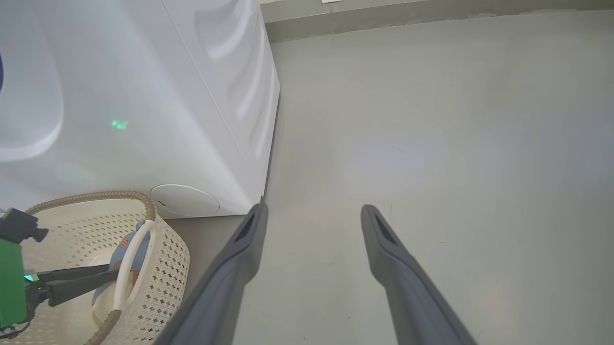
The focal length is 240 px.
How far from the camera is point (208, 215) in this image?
1.410ft

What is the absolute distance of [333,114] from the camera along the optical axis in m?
0.591

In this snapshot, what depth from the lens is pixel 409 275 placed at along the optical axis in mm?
73

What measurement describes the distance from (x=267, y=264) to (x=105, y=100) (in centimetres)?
29.8

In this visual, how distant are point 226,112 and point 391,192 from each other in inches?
11.96

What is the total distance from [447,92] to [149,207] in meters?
0.656

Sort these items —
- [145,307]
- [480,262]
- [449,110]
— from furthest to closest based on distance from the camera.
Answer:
[449,110]
[480,262]
[145,307]

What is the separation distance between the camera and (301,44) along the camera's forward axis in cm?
87.2

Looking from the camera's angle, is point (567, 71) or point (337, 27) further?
point (337, 27)

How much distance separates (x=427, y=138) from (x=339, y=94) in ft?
0.846

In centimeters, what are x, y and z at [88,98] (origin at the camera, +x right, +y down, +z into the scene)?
(-21.8, -7.3, 23.1)

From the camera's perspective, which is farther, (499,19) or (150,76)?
(499,19)

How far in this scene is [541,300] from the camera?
0.951ft

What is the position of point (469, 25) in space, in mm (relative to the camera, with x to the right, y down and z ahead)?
(541, -487, 772)

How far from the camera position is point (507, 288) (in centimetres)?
30.6

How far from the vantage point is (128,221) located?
1.308 feet

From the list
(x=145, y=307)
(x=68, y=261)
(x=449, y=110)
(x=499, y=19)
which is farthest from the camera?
(x=499, y=19)

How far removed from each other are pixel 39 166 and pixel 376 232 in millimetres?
468

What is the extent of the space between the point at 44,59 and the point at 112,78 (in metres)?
0.064

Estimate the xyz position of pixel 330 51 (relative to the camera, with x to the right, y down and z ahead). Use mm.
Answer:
(80, -409, 806)

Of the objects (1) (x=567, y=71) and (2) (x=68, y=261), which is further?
(1) (x=567, y=71)

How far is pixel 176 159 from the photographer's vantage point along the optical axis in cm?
30.2

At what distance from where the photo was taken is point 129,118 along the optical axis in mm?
250
